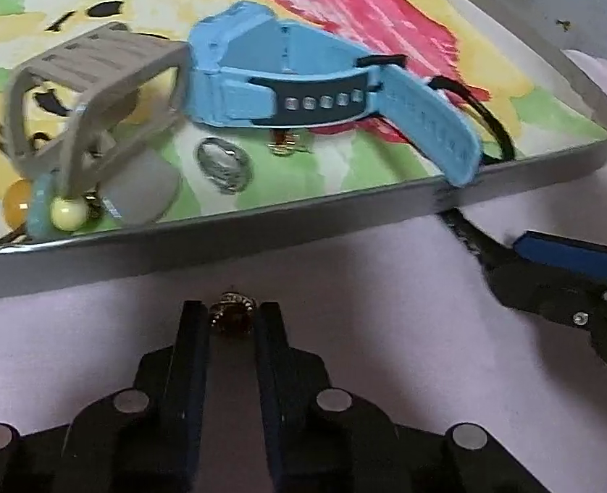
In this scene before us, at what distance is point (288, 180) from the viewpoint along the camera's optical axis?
162mm

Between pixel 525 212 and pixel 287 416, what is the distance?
15.9 centimetres

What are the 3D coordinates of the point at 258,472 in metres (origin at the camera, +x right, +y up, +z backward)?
(-0.010, -0.060, -0.107)

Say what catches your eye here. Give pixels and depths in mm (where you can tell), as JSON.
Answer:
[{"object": "silver tray", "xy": [165, 245], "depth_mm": 114}, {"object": "blue watch", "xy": [295, 86], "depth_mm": 138}, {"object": "grey watch band", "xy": [93, 93]}, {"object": "silver ring", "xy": [224, 166]}, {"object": "small amber ring", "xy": [232, 312]}]

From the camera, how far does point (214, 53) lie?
139 millimetres

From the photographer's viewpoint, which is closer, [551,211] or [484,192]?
[484,192]

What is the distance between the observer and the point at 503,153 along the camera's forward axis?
0.20 meters

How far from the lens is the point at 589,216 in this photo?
0.668 feet

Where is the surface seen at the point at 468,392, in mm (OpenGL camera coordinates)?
(55, -48, -134)

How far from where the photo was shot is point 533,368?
0.473 feet

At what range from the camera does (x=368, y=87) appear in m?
0.15

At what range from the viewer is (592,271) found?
141 mm

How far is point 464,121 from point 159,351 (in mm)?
101

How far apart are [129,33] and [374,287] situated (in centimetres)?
11.4

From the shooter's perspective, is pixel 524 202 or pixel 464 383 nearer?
pixel 464 383

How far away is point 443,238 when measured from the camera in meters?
0.17

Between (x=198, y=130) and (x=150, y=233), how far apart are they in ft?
0.24

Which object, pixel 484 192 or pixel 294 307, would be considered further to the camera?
pixel 484 192
